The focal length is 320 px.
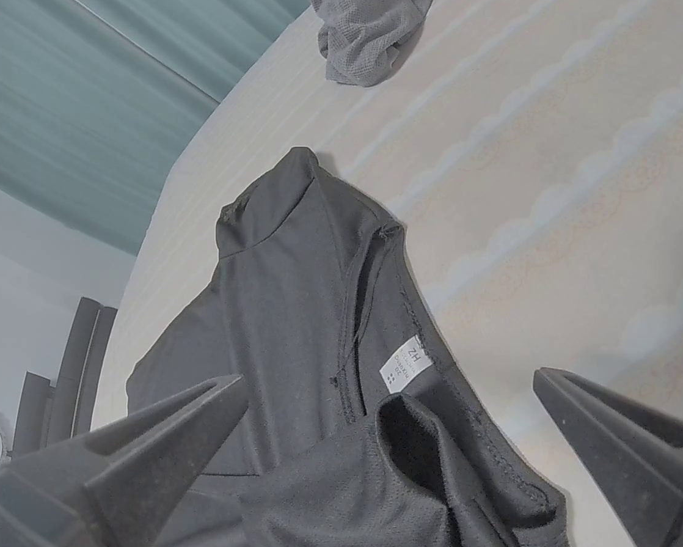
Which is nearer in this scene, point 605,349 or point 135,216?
point 605,349

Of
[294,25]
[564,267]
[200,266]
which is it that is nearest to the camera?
[564,267]

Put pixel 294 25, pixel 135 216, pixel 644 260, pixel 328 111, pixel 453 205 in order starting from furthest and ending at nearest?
pixel 135 216 > pixel 294 25 > pixel 328 111 > pixel 453 205 > pixel 644 260

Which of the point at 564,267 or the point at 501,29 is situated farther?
the point at 501,29

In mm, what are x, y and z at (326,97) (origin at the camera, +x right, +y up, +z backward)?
(-24, 231, -381)

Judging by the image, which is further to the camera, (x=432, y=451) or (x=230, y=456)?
(x=230, y=456)

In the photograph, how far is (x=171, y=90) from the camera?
139.4 cm

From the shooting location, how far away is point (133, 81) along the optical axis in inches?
51.98

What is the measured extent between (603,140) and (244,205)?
38.9 centimetres

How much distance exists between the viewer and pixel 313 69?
485 mm

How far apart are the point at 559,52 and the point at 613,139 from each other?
89 millimetres

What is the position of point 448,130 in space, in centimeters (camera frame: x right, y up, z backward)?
(7.6, 10.2, -20.4)

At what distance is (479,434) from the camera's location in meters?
0.130

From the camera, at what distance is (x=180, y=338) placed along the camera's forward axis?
0.421 m

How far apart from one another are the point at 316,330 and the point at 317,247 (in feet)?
0.227

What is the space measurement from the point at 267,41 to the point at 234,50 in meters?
0.168

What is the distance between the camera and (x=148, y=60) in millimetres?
1244

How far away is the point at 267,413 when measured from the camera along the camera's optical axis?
238 mm

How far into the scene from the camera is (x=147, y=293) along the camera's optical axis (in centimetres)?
71.3

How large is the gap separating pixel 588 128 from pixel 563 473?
169 millimetres

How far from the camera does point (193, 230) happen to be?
0.592 meters

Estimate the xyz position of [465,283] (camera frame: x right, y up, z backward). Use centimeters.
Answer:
(6.6, -0.7, -16.2)

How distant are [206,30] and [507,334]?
1.699 metres
